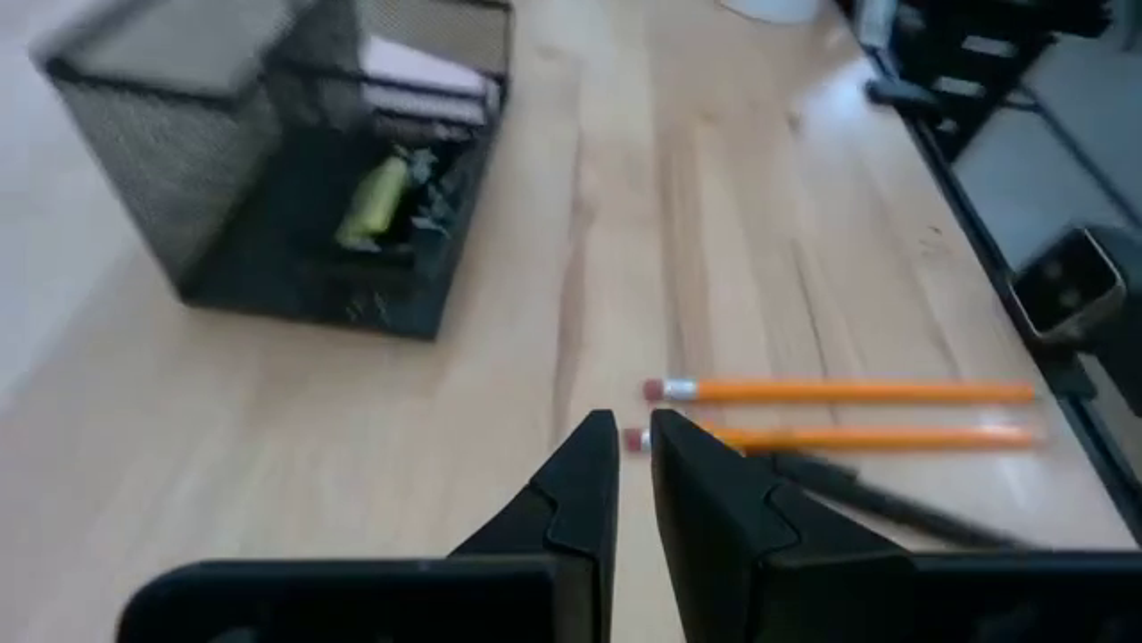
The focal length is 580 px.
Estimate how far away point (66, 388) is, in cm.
20.3
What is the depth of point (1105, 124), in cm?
219.8
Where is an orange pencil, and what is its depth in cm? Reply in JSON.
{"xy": [771, 392], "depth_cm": 24.4}
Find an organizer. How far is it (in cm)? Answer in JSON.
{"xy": [389, 88], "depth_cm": 27.8}
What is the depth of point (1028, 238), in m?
0.34
